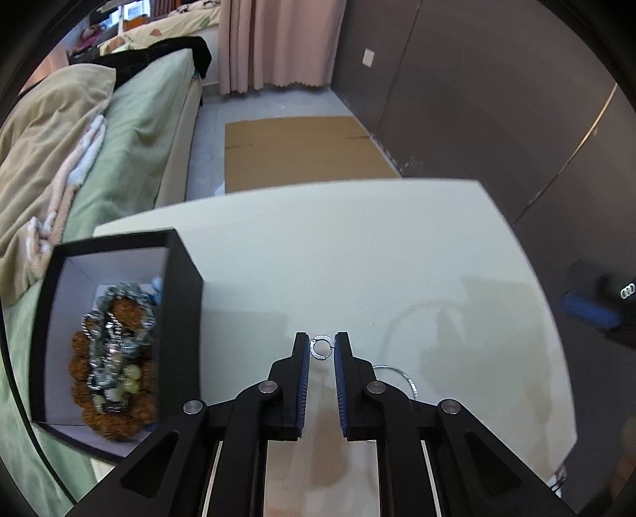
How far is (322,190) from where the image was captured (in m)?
0.203

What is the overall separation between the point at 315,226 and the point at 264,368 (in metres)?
0.109

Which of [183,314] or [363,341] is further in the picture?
[363,341]

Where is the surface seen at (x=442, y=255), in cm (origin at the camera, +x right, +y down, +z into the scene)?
(10.3, -1.8, 18.9)

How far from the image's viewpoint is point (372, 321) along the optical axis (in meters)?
0.157

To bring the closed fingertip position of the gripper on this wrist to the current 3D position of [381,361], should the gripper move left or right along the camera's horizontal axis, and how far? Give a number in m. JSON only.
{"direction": "right", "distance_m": 0.039}

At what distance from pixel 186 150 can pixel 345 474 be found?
0.869 meters

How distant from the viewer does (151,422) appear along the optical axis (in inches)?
3.36

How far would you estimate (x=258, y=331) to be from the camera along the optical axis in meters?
0.143

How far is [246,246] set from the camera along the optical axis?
169 millimetres

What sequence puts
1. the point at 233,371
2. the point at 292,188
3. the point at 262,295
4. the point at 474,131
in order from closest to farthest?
the point at 233,371 → the point at 262,295 → the point at 292,188 → the point at 474,131

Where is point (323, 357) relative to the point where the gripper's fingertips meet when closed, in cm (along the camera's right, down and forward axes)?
(0.2, 1.3, 0.9)

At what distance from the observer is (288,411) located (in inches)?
2.85

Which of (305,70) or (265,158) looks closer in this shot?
(265,158)

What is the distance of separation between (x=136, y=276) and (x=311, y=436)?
146mm

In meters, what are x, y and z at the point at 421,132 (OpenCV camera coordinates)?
(0.362, -0.518, 0.714)

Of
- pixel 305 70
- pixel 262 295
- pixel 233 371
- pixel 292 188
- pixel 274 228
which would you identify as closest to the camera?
pixel 233 371

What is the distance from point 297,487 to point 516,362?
0.196 metres

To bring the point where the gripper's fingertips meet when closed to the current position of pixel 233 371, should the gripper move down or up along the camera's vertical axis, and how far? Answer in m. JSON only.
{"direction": "down", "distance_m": 0.021}

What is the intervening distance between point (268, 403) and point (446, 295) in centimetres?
15.4

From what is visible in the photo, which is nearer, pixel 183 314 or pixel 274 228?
pixel 183 314

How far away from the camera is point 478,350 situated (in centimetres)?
15.5

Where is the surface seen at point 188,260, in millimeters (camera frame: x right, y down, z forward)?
(-71, -9, 119)

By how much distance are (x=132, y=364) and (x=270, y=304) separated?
0.092 meters

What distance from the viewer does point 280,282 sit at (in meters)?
0.160

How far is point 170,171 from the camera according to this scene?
0.451m

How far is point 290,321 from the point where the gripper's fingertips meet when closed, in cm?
2.7
